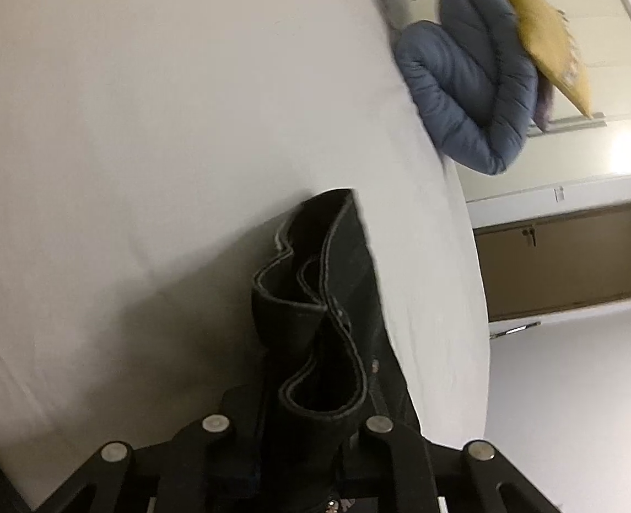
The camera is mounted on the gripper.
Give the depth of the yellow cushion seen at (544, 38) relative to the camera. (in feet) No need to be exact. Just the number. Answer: 2
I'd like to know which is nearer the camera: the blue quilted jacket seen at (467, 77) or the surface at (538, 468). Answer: blue quilted jacket seen at (467, 77)
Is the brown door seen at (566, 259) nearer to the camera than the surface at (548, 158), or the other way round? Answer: surface at (548, 158)
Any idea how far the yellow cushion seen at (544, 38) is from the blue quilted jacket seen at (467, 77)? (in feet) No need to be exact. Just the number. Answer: 1
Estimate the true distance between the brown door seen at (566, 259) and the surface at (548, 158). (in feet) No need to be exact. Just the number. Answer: 4
